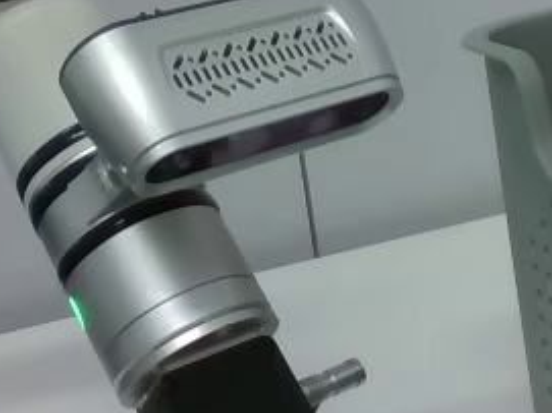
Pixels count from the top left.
Seen from the camera, the point at (x=76, y=359) lies at a depth of 74.1 centimetres.
The point at (x=149, y=151) has a depth from the camera of 37.6 centimetres.
Looking at the point at (x=473, y=145) and the point at (x=21, y=110), the camera sits closer to the point at (x=21, y=110).
The distance from the camera to the point at (x=544, y=51) is 50.4 centimetres.
Seen from the camera, the point at (x=371, y=173) lies at a depth of 87.1 centimetres.
Going straight from the point at (x=398, y=163) to the point at (x=21, y=110) covers 44.8 centimetres.
The camera depth at the point at (x=398, y=163) is 87.4 centimetres.
